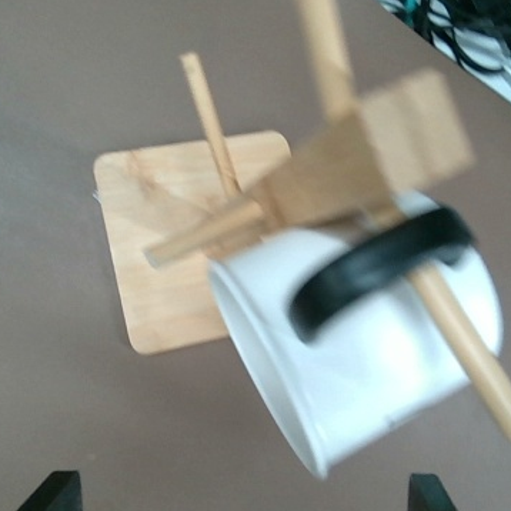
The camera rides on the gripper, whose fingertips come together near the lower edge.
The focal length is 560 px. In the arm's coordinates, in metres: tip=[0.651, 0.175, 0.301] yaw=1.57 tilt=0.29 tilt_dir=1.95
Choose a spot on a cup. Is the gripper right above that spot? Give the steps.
Cup: pixel (378, 363)
Spot straight below the gripper: (169, 378)
Gap right in the picture ≈ 0.049 m
Gap up in the picture ≈ 0.039 m
Picture right, in the arm's axes = (cos(yaw), sin(yaw)) = (cos(1.57), sin(1.57)) = (0.001, 1.000)
Picture up, in the arm's axes = (-sin(yaw), cos(yaw)) = (-1.000, 0.001)
Move = gap right · picture right + gap up · picture up = 0.049 · (0.001, 1.000) + 0.039 · (-1.000, 0.001) = (-0.039, 0.049) m
New position = tip + move = (0.651, 0.175) + (-0.039, 0.049) = (0.612, 0.224) m
Length of the move = √((-0.039)² + 0.049²) = 0.063 m
Lined up (within 0.02 m)? 0.063 ≥ 0.02, so no
